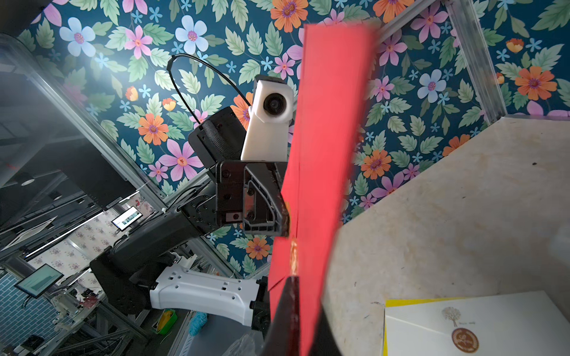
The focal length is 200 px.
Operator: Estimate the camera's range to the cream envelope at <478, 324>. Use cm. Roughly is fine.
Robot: 29 cm
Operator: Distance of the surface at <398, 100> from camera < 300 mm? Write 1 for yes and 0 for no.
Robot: 0
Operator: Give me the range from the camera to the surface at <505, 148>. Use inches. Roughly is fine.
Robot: 19 in
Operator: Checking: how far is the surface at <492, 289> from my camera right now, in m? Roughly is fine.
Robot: 0.31 m
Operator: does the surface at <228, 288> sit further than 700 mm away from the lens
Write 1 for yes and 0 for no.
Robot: 0
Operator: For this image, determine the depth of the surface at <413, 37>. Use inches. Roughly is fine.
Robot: 22 in
